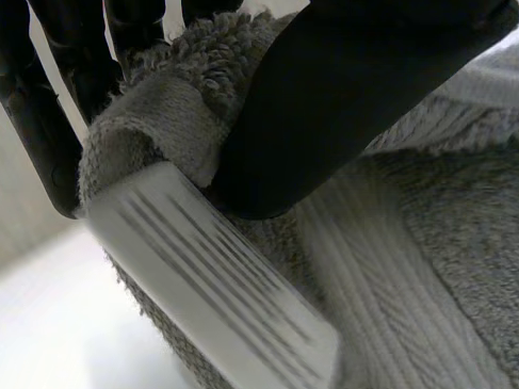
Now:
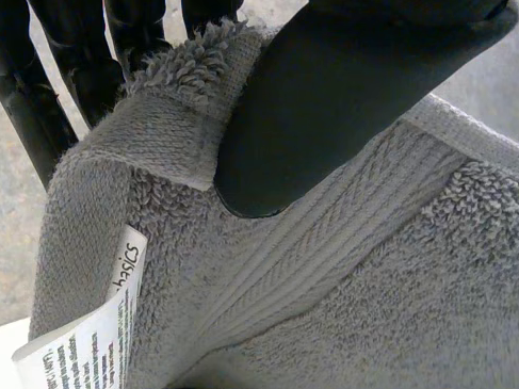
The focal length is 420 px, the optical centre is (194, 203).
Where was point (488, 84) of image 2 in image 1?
out of view
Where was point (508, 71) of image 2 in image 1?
out of view
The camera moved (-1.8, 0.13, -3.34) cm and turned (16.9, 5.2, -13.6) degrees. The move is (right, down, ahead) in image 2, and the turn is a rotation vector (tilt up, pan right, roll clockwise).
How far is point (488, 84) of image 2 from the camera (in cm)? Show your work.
Match in image 1: out of view, so can't triangulate
Estimated depth ≈ 99.4 cm
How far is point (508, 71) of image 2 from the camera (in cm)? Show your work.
Match in image 1: out of view, so can't triangulate
Estimated depth ≈ 101.1 cm
